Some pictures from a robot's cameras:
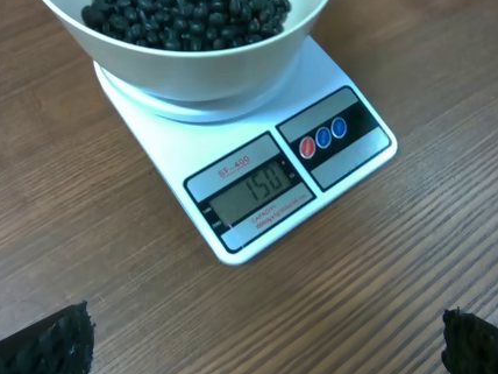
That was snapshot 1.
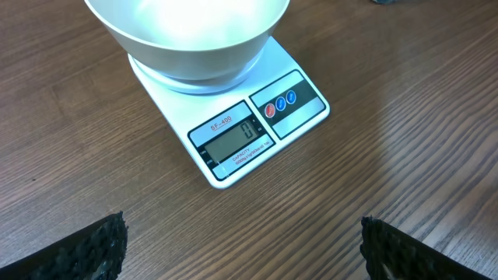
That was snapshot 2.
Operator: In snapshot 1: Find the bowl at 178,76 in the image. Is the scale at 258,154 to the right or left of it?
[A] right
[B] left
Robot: [A] right
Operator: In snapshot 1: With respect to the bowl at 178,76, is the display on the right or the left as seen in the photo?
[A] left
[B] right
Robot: [B] right
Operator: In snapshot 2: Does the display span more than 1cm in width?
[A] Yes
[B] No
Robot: [A] Yes
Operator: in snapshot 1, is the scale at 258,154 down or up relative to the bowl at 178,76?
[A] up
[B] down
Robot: [B] down
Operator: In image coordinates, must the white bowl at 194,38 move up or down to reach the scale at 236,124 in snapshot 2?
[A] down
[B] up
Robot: [A] down
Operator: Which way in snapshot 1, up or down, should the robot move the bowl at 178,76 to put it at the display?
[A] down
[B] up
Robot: [A] down
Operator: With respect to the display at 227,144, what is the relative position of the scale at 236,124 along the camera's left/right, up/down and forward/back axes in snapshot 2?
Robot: Right: 0.8cm / up: 1.9cm / forward: 0.7cm.
